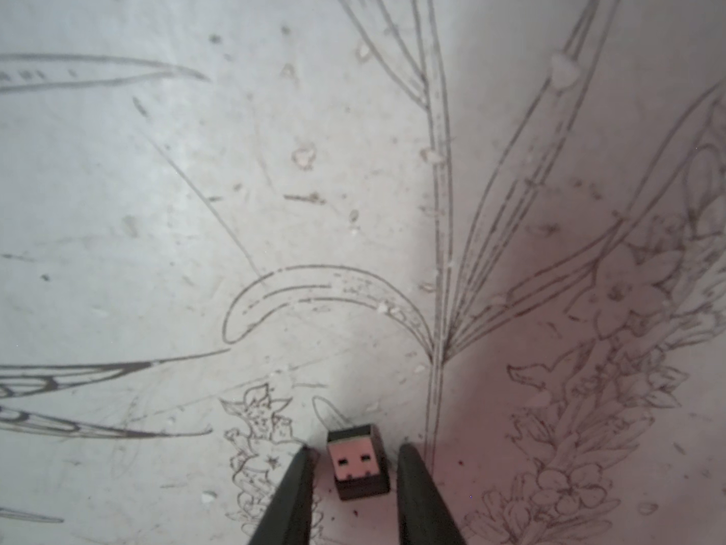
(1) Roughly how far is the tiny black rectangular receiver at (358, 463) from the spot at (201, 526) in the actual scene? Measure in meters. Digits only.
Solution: 0.058
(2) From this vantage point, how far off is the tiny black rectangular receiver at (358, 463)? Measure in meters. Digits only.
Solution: 0.091
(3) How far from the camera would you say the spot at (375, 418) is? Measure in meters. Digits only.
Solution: 0.090
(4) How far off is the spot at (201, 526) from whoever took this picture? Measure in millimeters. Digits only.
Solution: 106
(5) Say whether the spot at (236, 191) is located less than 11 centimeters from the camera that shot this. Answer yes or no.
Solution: Yes
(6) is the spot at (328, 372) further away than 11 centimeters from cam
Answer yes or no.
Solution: No
